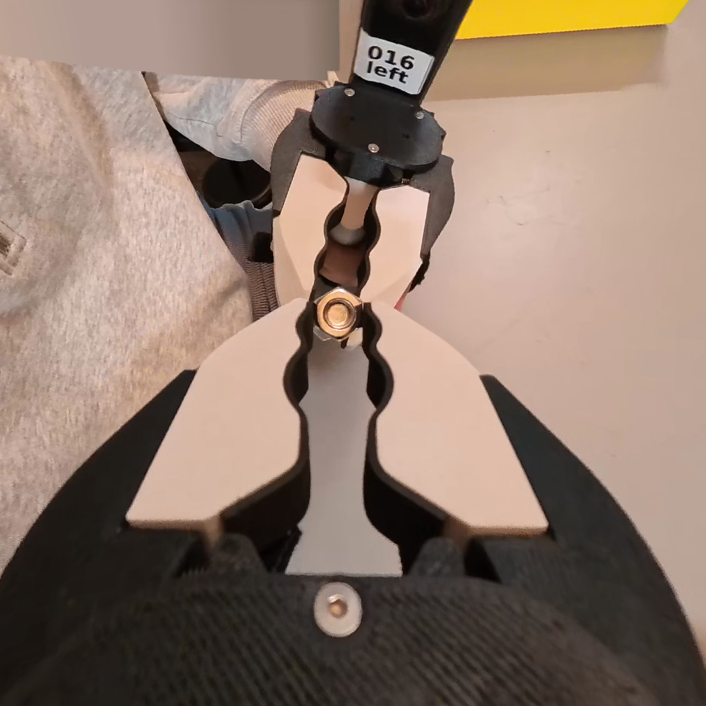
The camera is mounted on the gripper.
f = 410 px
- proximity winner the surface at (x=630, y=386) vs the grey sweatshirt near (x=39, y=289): The grey sweatshirt near (x=39, y=289)
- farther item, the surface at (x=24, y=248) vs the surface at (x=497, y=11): The surface at (x=497, y=11)
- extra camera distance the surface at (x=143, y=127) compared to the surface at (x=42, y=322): 7.5 cm
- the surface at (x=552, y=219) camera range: 33.2 cm
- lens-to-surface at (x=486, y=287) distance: 31.6 cm
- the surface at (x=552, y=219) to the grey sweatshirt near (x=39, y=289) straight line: 36.7 cm
